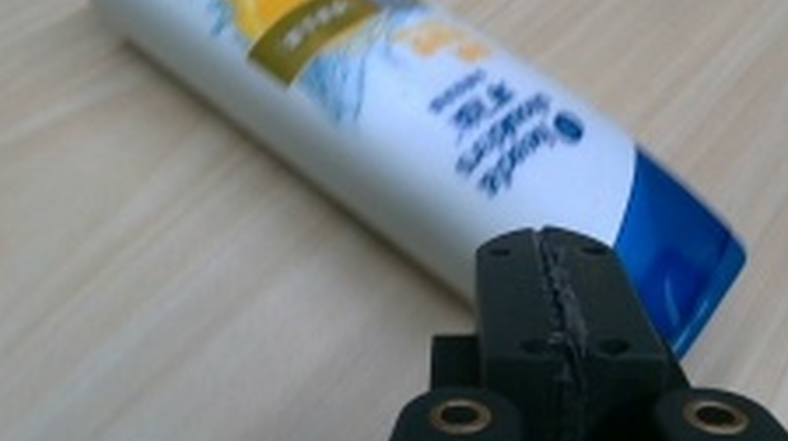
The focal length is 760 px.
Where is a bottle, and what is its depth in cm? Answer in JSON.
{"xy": [397, 99], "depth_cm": 16.4}
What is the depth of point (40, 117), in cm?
18.9
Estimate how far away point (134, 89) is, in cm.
19.9
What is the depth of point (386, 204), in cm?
16.7
